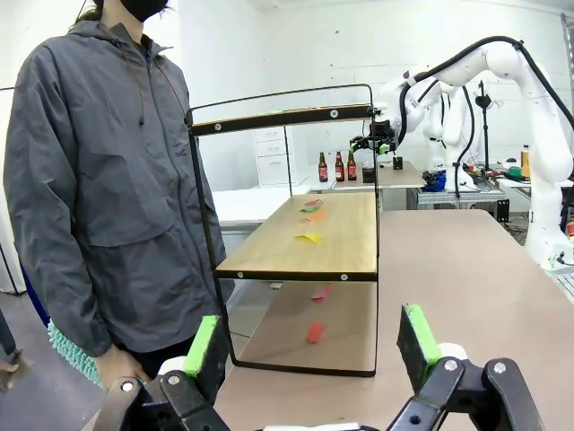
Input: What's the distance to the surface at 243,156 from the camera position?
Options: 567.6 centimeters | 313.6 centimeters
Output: 313.6 centimeters
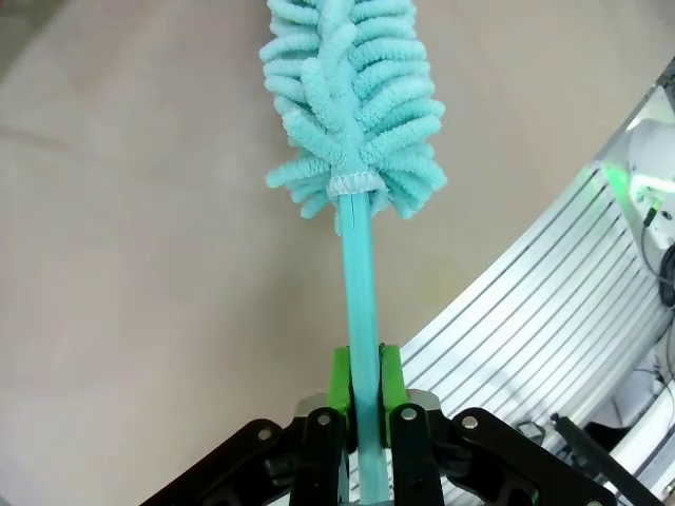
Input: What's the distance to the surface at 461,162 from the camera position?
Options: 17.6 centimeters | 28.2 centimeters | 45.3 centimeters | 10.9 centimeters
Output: 28.2 centimeters
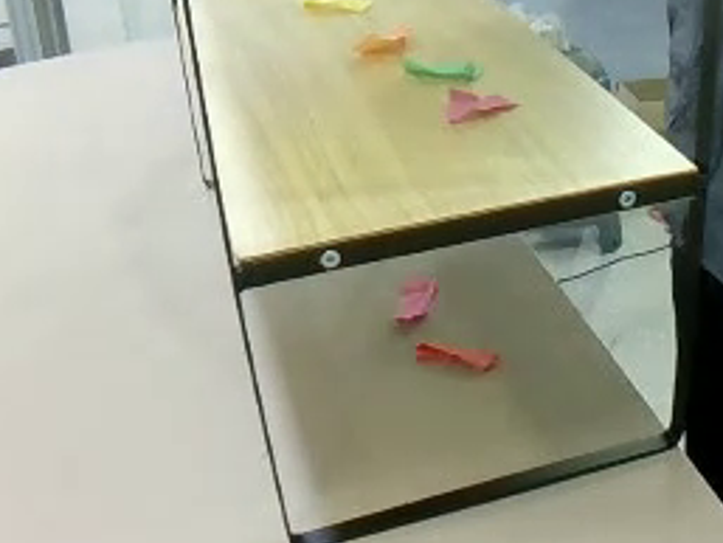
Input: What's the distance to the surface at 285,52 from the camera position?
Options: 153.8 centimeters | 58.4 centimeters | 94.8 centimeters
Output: 58.4 centimeters
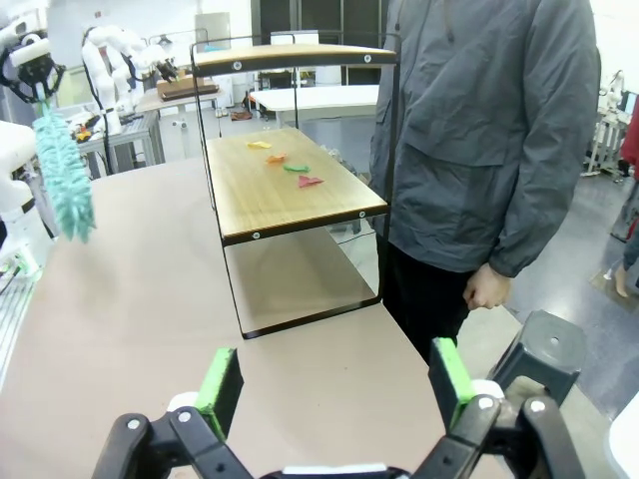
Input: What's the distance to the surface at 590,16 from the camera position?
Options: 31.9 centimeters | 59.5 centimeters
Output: 31.9 centimeters
